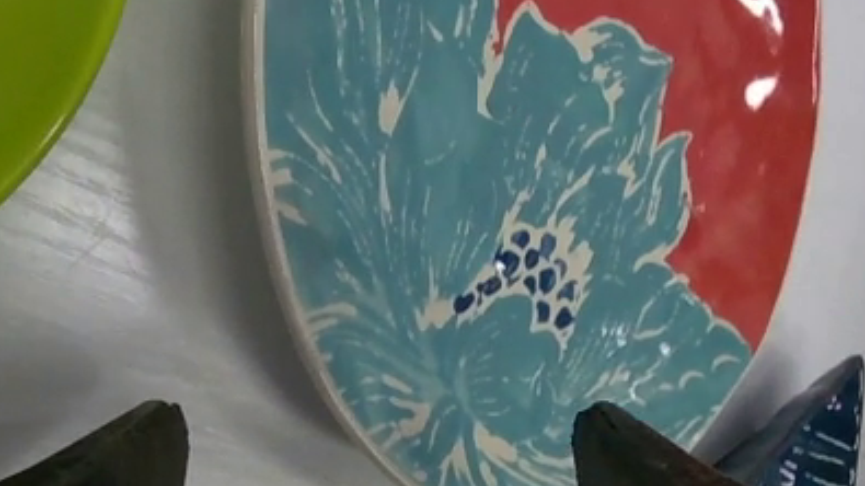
Query: gripper axis vs the plate near column 531, row 3: inside 2cm? Return a boolean.
Result: false
